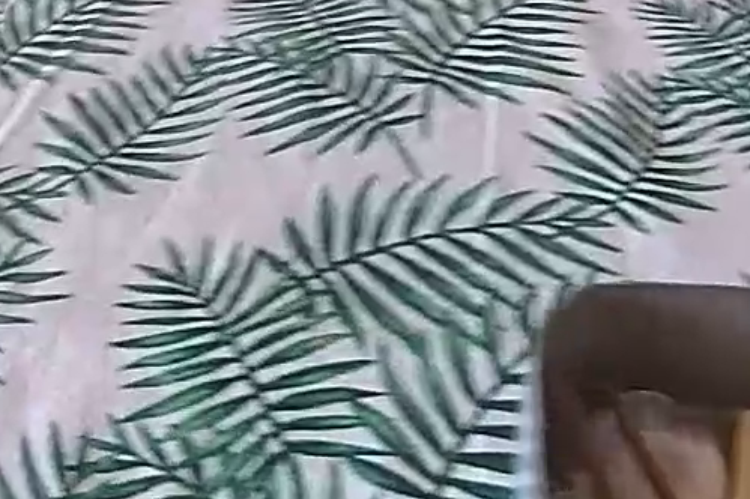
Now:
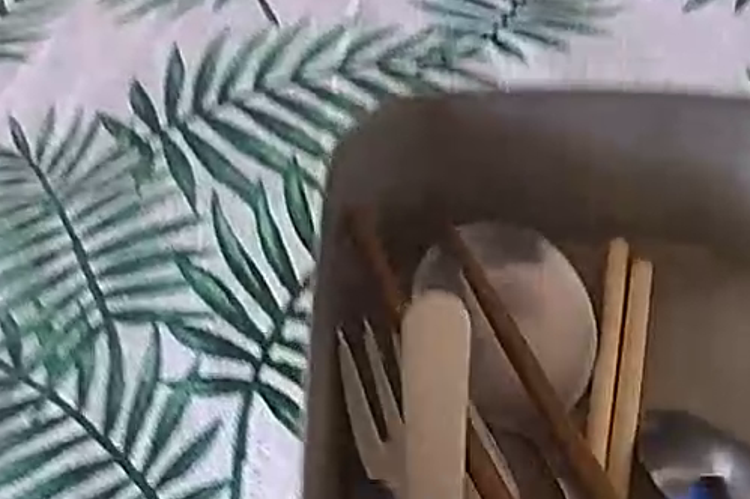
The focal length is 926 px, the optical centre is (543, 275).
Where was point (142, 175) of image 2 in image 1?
[306, 312]
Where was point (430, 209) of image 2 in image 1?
[595, 378]
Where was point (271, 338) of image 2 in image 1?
[442, 478]
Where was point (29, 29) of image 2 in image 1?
[173, 148]
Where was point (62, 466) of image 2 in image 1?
out of view
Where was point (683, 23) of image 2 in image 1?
out of view
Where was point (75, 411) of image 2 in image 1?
out of view
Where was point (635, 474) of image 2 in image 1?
out of view
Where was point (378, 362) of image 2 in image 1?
out of view
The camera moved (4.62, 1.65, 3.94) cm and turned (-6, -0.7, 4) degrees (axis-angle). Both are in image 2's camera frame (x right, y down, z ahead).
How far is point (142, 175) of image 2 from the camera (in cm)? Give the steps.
Same point in image 1: (306, 312)
Lens distortion: too large to triangulate
Depth ~ 25.7 cm
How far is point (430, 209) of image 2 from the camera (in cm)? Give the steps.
Same point in image 1: (595, 378)
Lens distortion: small
With the camera's turn undone = (595, 378) rotated by (6, 0.7, -4) degrees = (610, 276)
Shift in x = 610 - 430 = 180 px
Pixels from centre = 610 - 543 = 67 px
Depth = (focal length * move right - pixels from centre * move ahead) / shift = (926 * 4.62 - 67 * 3.94) / 180 = (4278.12 - 263.98) / 180 = 4014.14 / 180 = 22.3 cm
